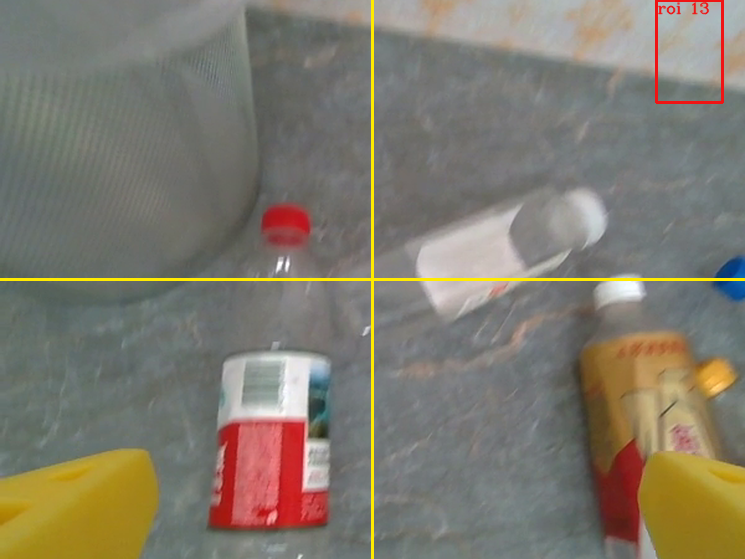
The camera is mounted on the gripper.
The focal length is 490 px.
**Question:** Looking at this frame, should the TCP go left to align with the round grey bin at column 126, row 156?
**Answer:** yep

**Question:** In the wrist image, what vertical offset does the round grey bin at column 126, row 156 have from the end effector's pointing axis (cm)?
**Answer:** To bring the jaws onto the round grey bin at column 126, row 156 vertically in the wrist view, the gripper should travel 3.5 cm up.

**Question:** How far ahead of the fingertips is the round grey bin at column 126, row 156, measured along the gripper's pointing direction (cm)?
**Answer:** Moving straight along its axis, the tool tip reaches the level of the round grey bin at column 126, row 156 after 13.9 cm.

